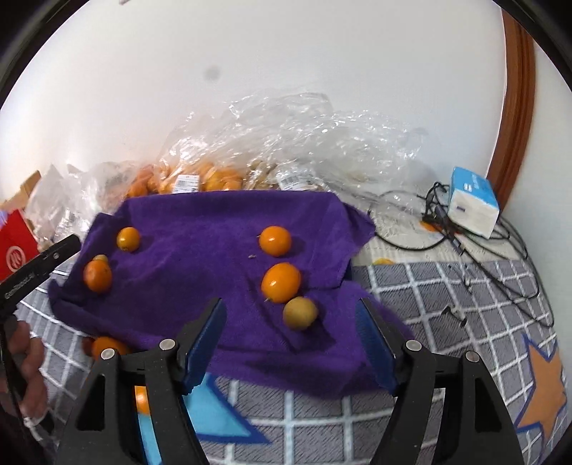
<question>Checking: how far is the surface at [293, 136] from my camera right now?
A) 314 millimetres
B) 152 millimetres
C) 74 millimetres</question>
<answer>A</answer>
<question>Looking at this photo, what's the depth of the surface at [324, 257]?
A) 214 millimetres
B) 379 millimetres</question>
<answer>A</answer>
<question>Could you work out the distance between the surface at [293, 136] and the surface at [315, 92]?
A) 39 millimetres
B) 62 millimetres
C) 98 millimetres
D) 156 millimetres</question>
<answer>C</answer>
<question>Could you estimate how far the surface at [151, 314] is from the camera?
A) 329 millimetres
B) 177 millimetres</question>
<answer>B</answer>
